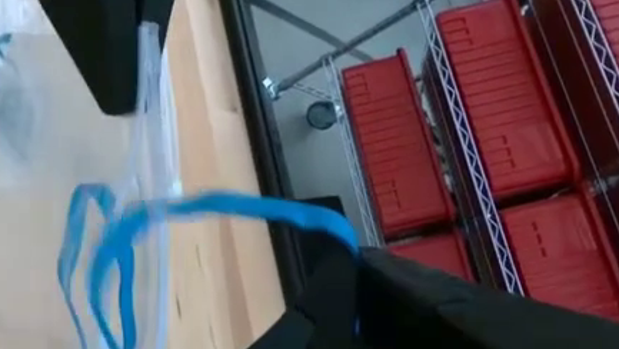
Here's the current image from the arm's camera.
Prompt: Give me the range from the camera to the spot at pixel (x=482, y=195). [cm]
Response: Roughly 113.6 centimeters.

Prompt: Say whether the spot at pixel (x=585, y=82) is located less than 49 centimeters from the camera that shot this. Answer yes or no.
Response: No.

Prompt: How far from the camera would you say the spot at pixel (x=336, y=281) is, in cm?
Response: Roughly 8.7 centimeters.

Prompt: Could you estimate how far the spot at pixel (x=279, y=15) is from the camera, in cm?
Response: Roughly 210.8 centimeters.

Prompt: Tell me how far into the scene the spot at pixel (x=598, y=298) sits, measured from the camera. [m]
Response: Roughly 1.034 meters.

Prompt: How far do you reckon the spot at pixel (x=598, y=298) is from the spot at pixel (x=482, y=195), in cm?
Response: Roughly 33.7 centimeters.

